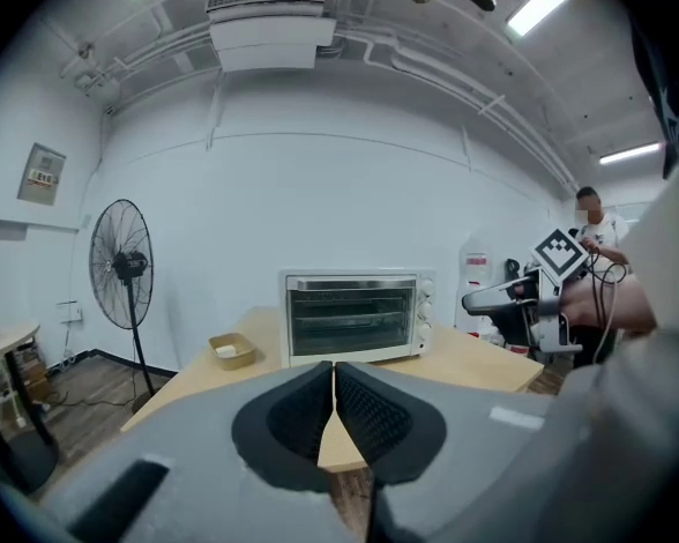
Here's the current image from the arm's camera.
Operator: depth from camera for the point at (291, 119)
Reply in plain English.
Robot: Looks like 122 centimetres.
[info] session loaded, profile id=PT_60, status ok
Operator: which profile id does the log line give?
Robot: the profile id in the log is PT_60.
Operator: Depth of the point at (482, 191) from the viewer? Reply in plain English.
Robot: It's roughly 162 centimetres from the lens.
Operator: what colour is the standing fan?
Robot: the standing fan is black.
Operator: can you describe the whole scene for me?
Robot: a white toaster oven sits on a light wooden table against a plain white wall, with a small tan container beside it. a black standing fan is on the left, and on the right there's another gripper with a black and white marker on it and a person in the background. dark gripper fingers reach in from the bottom, and pipes and lights run along the ceiling.
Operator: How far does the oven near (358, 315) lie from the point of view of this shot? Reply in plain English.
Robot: About 45 centimetres from the camera.
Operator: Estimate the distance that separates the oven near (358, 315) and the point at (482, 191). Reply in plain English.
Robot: 225 centimetres or so.
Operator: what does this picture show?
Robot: it's a wide-angle gripper view of a toaster oven on a wooden table in a white-walled room, with a fan to one side and a second gripper to the other.
